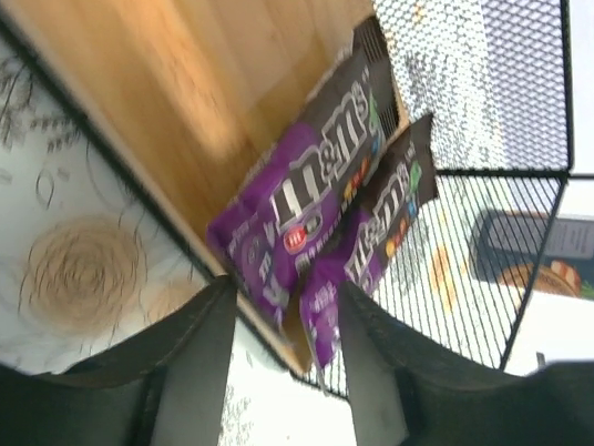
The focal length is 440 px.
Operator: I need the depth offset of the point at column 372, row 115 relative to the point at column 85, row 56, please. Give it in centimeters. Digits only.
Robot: 7.7
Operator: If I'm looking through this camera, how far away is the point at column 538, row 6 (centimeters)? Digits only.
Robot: 37.0
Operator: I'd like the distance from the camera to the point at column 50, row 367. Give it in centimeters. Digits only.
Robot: 13.2
